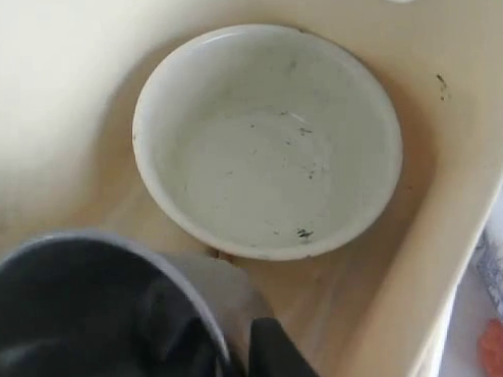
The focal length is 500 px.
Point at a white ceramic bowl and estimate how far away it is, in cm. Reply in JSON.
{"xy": [268, 139], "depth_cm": 29.1}
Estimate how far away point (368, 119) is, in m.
0.252
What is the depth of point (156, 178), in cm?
22.7
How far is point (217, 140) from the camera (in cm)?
29.3
